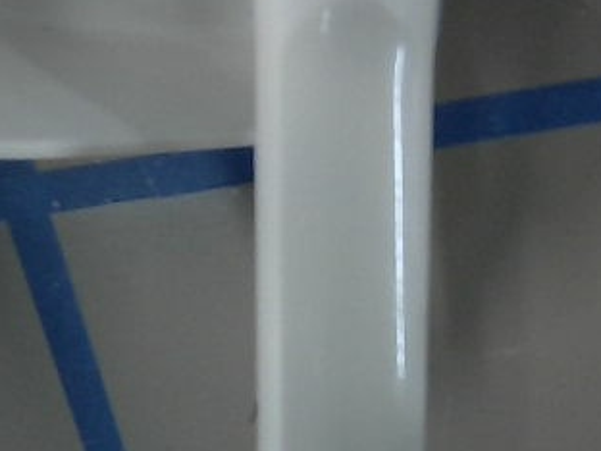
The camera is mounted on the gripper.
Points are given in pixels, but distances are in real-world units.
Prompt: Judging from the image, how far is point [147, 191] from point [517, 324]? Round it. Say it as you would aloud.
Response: four inches

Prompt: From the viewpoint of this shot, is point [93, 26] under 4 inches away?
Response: nope

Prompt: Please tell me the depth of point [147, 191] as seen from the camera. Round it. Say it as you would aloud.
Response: seven inches

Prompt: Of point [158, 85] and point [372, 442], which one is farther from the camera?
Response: point [158, 85]

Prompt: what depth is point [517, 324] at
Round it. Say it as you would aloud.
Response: eight inches

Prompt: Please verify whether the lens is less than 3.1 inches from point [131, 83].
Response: nope

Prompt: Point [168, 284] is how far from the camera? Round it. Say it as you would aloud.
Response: eight inches

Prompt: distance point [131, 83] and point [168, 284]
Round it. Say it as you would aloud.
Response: two inches

